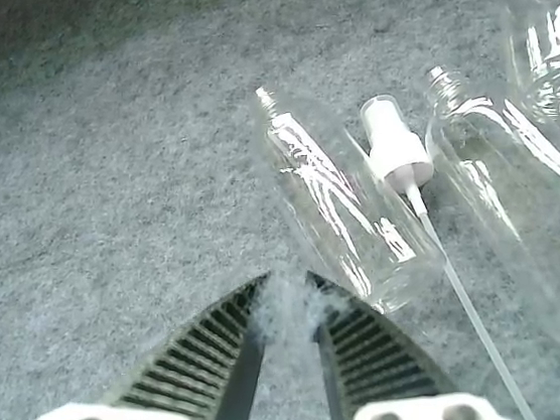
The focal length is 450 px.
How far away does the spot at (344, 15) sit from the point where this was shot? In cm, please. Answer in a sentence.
Seen from the camera, the spot at (344, 15) lies at a depth of 25.5 cm.
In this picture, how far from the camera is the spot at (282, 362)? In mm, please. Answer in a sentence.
The spot at (282, 362) has a depth from the camera of 183 mm.
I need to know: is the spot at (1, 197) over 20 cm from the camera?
Yes
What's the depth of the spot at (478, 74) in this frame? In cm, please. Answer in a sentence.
From where the picture was taken, the spot at (478, 74) is about 21.2 cm away.
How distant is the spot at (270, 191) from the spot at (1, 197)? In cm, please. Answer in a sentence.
A straight line from the spot at (1, 197) to the spot at (270, 191) would be 17.3 cm long.
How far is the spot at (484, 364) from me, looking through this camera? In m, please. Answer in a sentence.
The distance between the lens and the spot at (484, 364) is 0.161 m.
